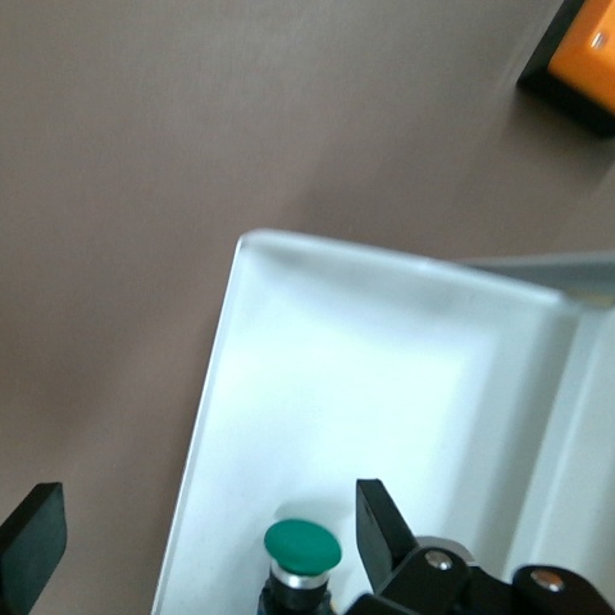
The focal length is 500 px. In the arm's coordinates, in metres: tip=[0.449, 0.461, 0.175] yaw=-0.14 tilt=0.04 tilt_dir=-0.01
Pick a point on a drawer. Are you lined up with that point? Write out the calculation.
Drawer: pixel (342, 372)
Where the gripper would land: (213, 407)
Error right in the picture ~ 0.068 m
Error up in the picture ~ 0.016 m
Picture right, in the arm's axes = (cos(yaw), sin(yaw)) = (cos(-0.14), sin(-0.14)) = (0.990, -0.140)
Picture up, in the arm's axes = (-sin(yaw), cos(yaw)) = (0.140, 0.990)
Move = error right * picture right + error up * picture up = 0.068 * (0.990, -0.140) + 0.016 * (0.140, 0.990) = (0.070, 0.006) m
Goal = tip + move = (0.449, 0.461) + (0.070, 0.006) = (0.519, 0.467) m
Length of the move = sqrt(0.070**2 + 0.006**2) = 0.070 m
Lined up (within 0.02 m)? 0.070 >= 0.02, so no
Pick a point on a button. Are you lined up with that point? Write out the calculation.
Button: pixel (303, 547)
Where the gripper would land: (213, 407)
Error right in the picture ~ 0.042 m
Error up in the picture ~ -0.064 m
Picture right, in the arm's axes = (cos(yaw), sin(yaw)) = (cos(-0.14), sin(-0.14)) = (0.990, -0.140)
Picture up, in the arm's axes = (-sin(yaw), cos(yaw)) = (0.140, 0.990)
Move = error right * picture right + error up * picture up = 0.042 * (0.990, -0.140) + (-0.064) * (0.140, 0.990) = (0.033, -0.069) m
Goal = tip + move = (0.449, 0.461) + (0.033, -0.069) = (0.482, 0.392) m
Length of the move = sqrt(0.033**2 + (-0.069)**2) = 0.076 m
Lined up (within 0.02 m)? 0.076 >= 0.02, so no
